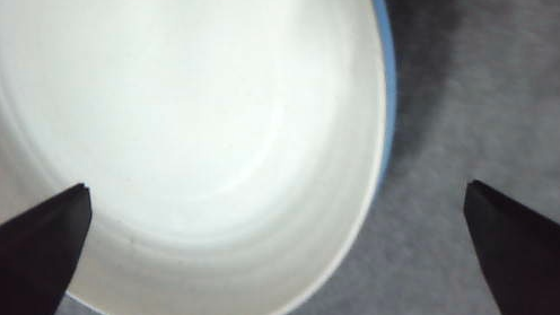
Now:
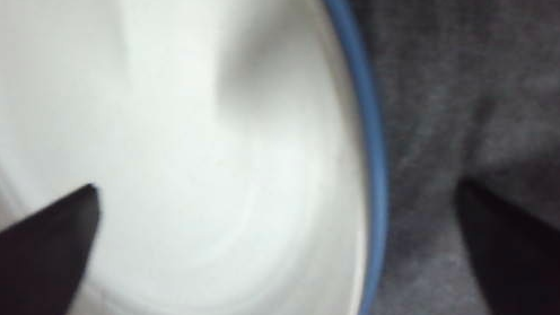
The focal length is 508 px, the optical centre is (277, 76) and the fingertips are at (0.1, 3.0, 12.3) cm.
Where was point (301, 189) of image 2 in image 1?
[318, 103]
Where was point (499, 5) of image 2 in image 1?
out of view
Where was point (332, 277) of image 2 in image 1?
[349, 168]
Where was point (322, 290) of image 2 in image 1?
[340, 181]
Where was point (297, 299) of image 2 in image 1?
[318, 197]
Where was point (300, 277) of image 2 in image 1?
[320, 177]
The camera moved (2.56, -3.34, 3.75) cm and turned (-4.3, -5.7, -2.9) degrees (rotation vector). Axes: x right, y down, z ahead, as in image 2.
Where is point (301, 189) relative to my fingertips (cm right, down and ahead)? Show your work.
In image 1: (318, 103)
Lens distortion: small
Without the rotation = (318, 103) rotated by (4.3, 5.7, 2.9) degrees = (369, 68)
Shift in y = 68 − 189 = -121 px
Pixels from centre = 68 − 76 = -8 px
Depth = (focal length × move down − pixels from centre × move ahead) / shift = (508 × (-3.34) − (-8) × 3.75) / (-121) = (-1696.72 − (-30)) / (-121) = -1666.72 / (-121) = 13.8 cm
Right of the camera = (x − centre x) × depth / focal length = (301 − 277) × 13.8 / 508 = 0.7 cm
Down from the camera = (y − centre y) × depth / focal length = (189 − 76) × 13.8 / 508 = 3.1 cm
Offset = (right, down, depth) − fingertips = (0.7, 3.1, 13.8) − (0.1, 3.0, 12.3) = (0.6, 0.1, 1.5) cm
Between the fingers? maybe
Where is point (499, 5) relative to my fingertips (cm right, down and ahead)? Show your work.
In image 1: out of view, so can't triangulate
Depth by eye ≈ 10.8 cm
Right of the camera = (x − centre x) × depth / focal length = (499 − 277) × 10.8 / 508 = 4.7 cm
Down from the camera = (y − centre y) × depth / focal length = (5 − 76) × 10.8 / 508 = -1.5 cm
Offset = (right, down, depth) − fingertips = (4.7, -1.5, 10.8) − (0.1, 3.0, 12.3) = (4.6, -4.5, -1.5) cm
Between the fingers? no
